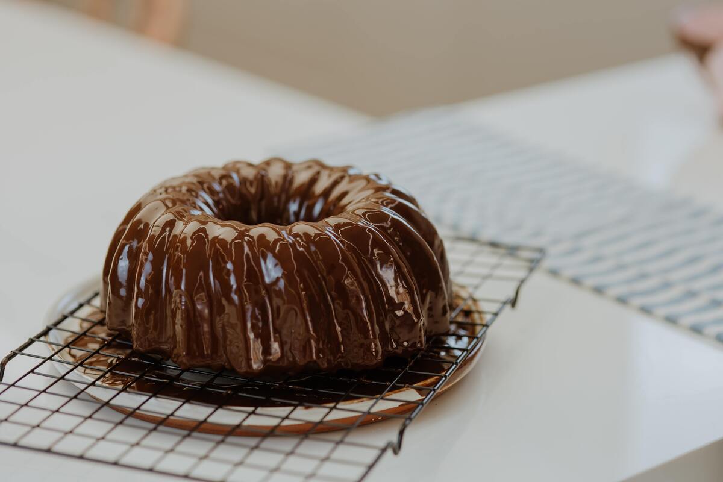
Where along the depth axis is the chocolate bundt cake, counting from the camera?

0.858 m

How long does the chocolate bundt cake measure from end to end?

0.235 m

